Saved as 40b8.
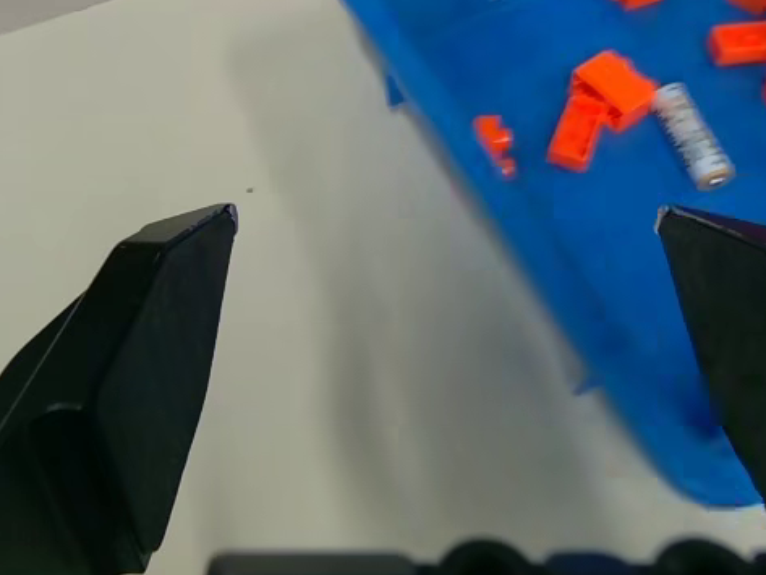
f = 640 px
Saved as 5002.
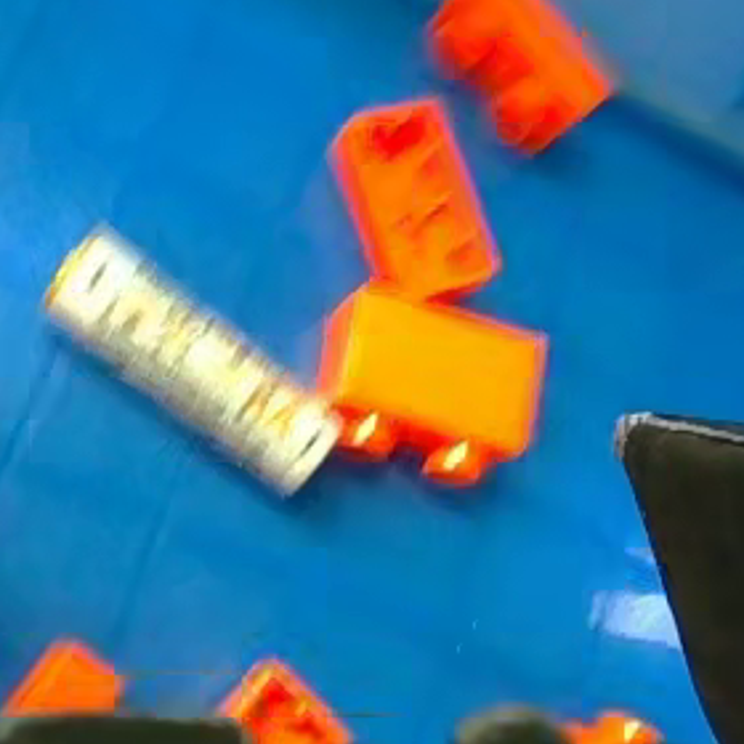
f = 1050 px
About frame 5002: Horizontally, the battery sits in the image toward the left.
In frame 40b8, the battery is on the right.
